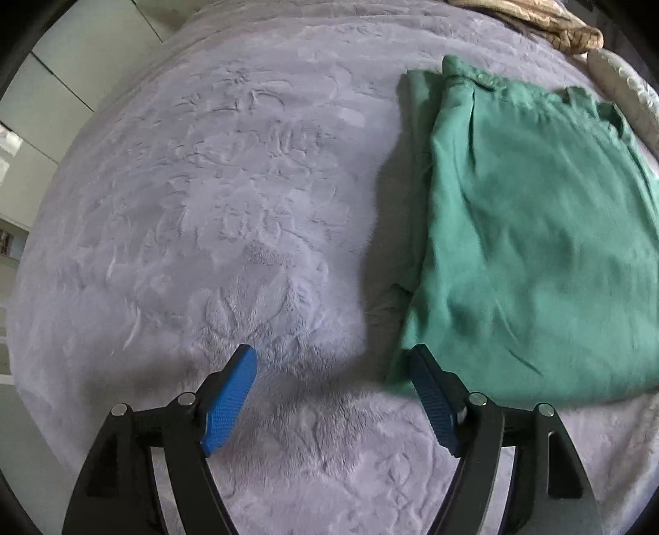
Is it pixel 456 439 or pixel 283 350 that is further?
pixel 283 350

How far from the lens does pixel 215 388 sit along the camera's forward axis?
78 millimetres

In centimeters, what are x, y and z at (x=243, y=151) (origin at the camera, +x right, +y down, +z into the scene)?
(-6.5, -9.6, 16.3)

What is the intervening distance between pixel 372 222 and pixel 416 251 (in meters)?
0.03

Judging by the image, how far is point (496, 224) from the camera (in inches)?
4.87

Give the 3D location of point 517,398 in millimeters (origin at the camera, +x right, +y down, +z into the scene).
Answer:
(102, 64, 101)

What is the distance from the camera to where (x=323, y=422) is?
0.11 meters

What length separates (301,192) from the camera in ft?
0.48

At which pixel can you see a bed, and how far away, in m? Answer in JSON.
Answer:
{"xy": [206, 206], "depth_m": 0.155}

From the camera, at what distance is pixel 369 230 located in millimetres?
136

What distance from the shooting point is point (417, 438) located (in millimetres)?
105

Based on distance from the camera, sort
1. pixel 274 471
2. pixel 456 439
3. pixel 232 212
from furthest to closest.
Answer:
1. pixel 232 212
2. pixel 274 471
3. pixel 456 439

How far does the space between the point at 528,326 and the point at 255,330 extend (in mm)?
152

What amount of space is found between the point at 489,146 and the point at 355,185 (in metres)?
0.10

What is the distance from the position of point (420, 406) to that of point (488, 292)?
0.07m

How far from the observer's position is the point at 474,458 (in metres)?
0.05

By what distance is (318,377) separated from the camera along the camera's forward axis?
0.396 ft

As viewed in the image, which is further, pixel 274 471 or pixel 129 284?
pixel 129 284
